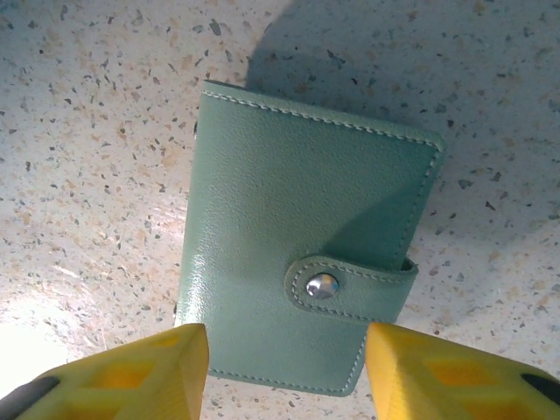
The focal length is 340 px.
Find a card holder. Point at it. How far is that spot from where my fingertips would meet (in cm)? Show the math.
Where the fingertips would meet: at (286, 340), depth ≈ 9.3 cm
Card holder: at (308, 194), depth ≈ 10.4 cm
Forward = object depth - fingertip depth = 10.4 - 9.3 = 1.1 cm
Right of the fingertips ≈ 0.7 cm
Down from the fingertips ≈ -4.0 cm
Distance = sqrt(forward^2 + right^2 + down^2) = sqrt(1.1^2 + 0.7^2 + (-4.0)^2) = 4.2 cm
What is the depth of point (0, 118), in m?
0.135
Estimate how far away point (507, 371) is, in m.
0.063
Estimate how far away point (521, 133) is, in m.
0.107
